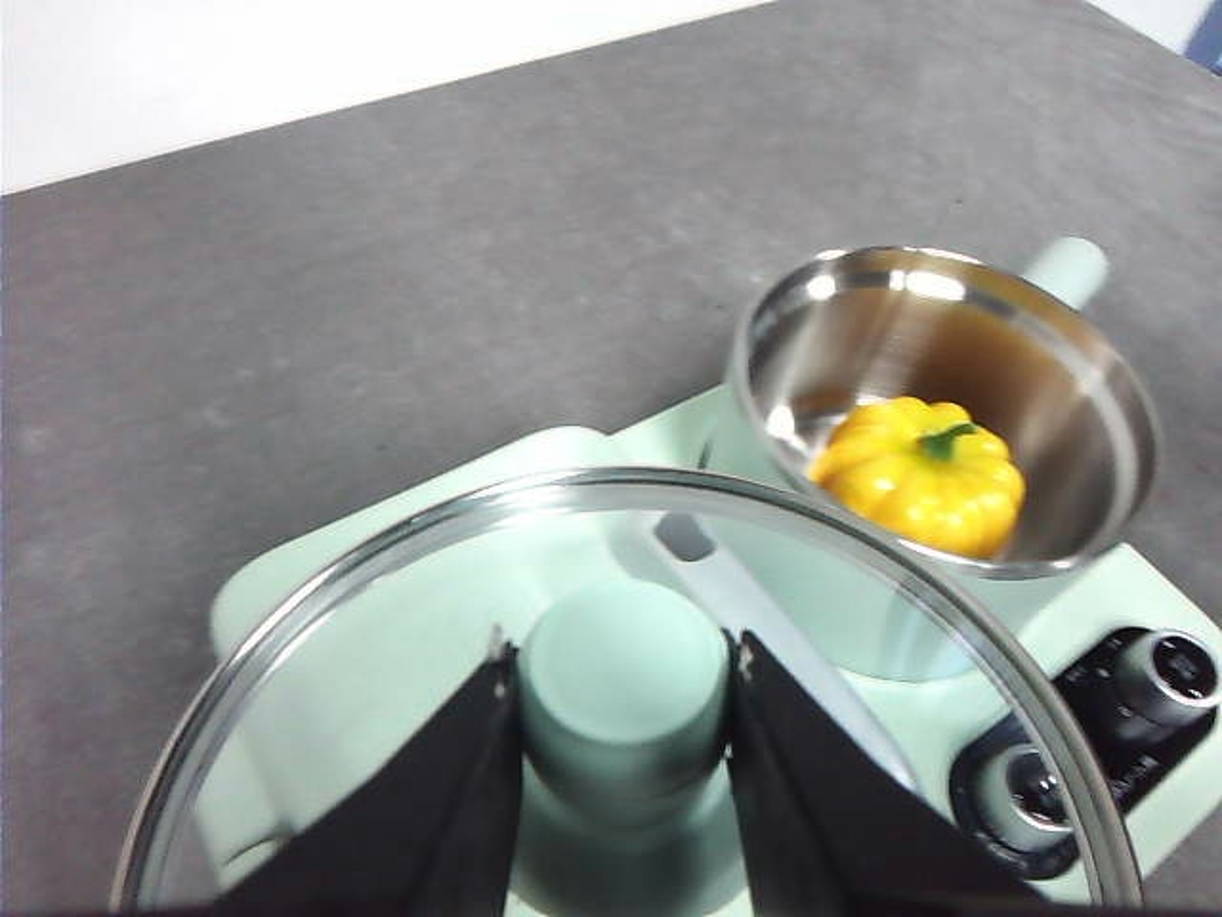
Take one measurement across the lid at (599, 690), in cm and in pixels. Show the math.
Actual size ~ 15.2 cm
Edges: (203, 690), (1054, 690)
Size in pixels = 1054 - 203 = 851 px
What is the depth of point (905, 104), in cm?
70.5
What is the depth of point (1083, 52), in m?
0.788
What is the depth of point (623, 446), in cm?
39.4
